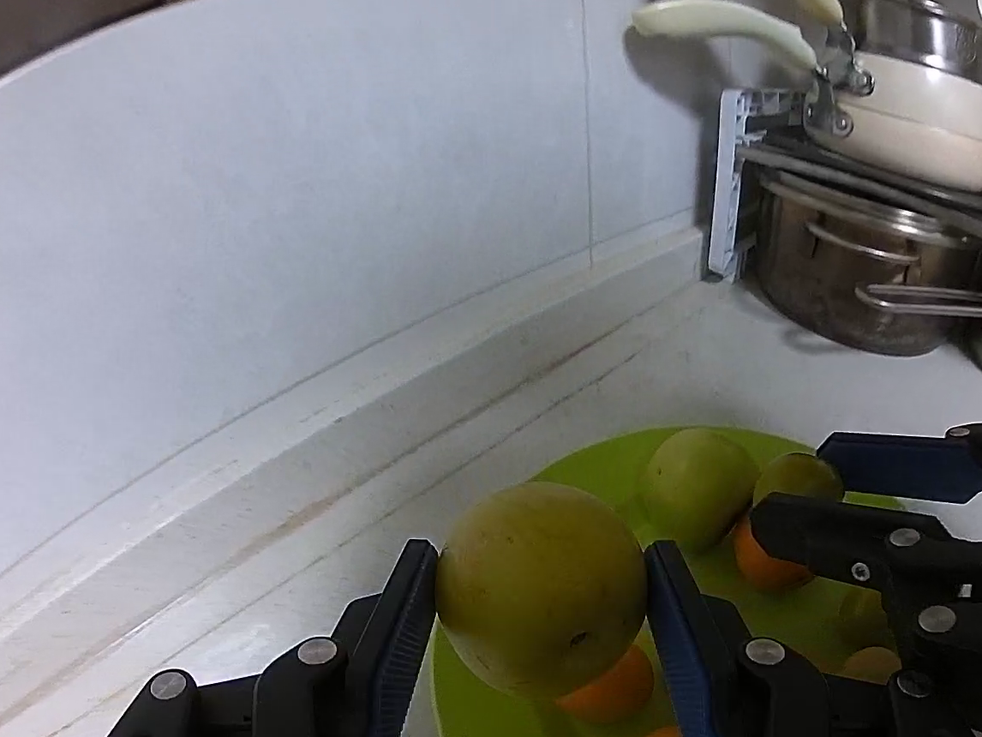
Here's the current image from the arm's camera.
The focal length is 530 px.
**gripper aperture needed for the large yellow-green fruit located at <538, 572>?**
approximately 4.5 centimetres

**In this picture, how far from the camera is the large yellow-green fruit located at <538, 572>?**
approximately 9.9 centimetres

